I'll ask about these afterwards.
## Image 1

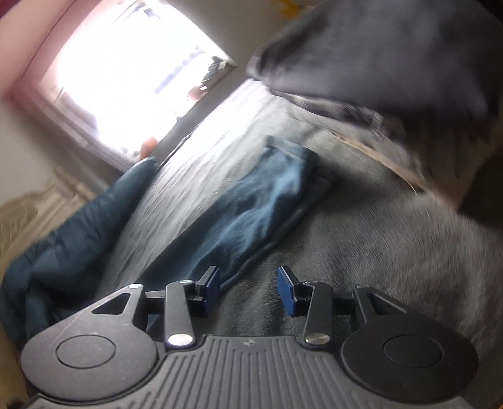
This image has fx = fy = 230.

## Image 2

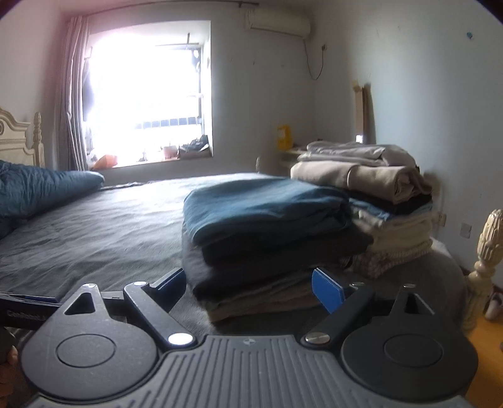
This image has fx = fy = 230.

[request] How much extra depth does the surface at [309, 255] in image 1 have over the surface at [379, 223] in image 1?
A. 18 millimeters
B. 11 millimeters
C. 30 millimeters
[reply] C
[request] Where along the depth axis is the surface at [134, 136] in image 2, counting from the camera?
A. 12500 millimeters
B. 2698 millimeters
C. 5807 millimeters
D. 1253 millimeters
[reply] B
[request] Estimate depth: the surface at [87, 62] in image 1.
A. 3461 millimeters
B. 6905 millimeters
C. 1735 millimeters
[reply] C
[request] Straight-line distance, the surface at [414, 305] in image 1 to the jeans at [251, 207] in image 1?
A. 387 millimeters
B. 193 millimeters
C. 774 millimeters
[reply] B
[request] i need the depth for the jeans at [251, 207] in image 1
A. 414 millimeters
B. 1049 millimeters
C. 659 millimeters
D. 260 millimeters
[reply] D
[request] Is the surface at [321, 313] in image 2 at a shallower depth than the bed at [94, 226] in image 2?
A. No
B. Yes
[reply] B
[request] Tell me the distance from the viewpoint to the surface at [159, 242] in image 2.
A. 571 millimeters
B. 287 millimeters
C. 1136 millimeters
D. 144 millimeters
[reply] A
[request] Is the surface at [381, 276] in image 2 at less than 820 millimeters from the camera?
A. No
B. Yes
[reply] B
